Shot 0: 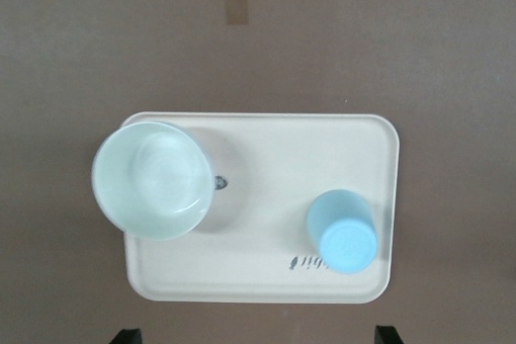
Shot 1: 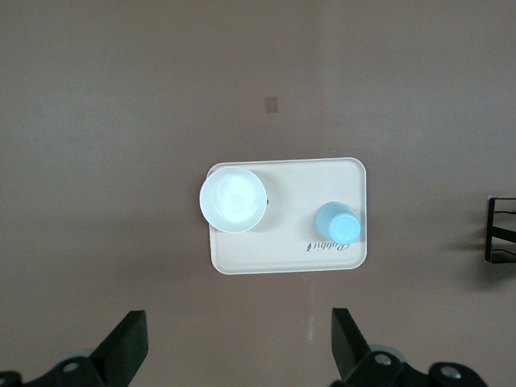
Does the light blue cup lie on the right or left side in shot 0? right
